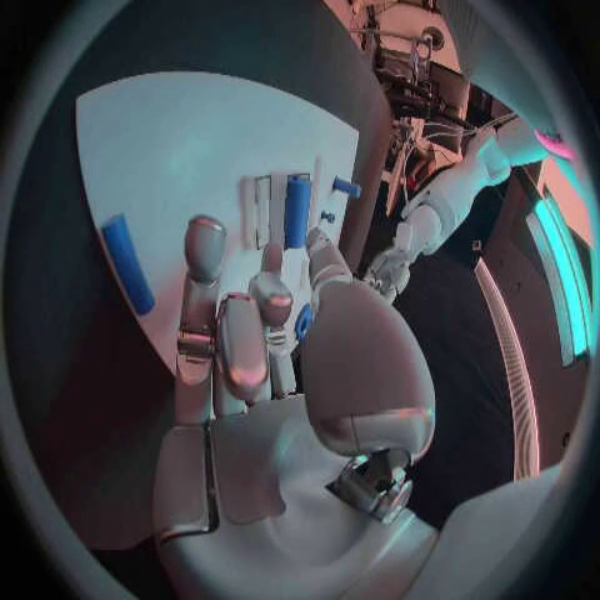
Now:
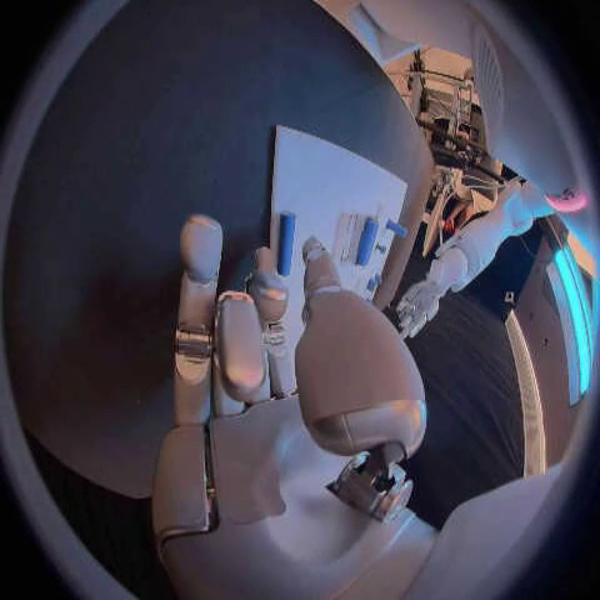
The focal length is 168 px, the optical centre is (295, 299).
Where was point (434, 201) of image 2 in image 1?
[394, 159]
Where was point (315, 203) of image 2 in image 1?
[180, 176]
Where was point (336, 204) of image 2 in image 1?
[229, 166]
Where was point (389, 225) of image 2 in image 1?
[337, 186]
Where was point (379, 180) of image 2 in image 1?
[313, 124]
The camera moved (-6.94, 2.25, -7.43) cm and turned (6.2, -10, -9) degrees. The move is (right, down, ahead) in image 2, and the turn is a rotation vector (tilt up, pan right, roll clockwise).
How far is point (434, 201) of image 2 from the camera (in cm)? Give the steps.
Match in image 1: (394, 159)
Lens distortion: too large to triangulate
Depth: about 127.1 cm
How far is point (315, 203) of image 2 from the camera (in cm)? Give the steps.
Match in image 1: (180, 176)
Lens distortion: too large to triangulate
Depth: about 17.4 cm
